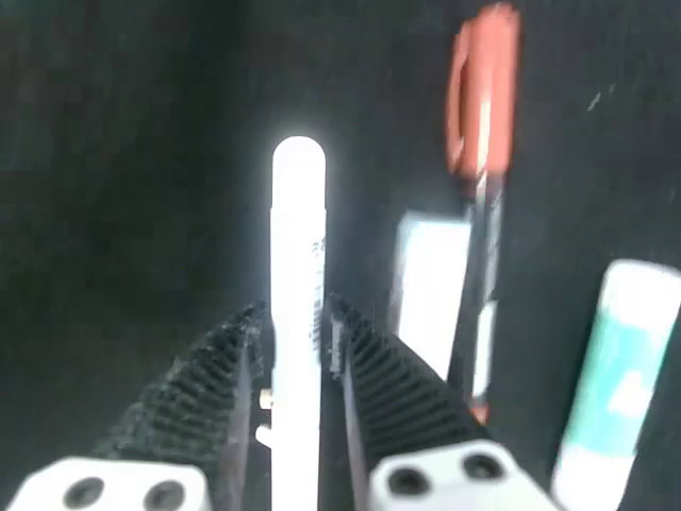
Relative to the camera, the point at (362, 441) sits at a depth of 8.6 centimetres.
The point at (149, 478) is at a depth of 7.3 centimetres.
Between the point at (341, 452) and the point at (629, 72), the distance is 14.0 centimetres.
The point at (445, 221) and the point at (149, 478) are 9.8 centimetres apart.
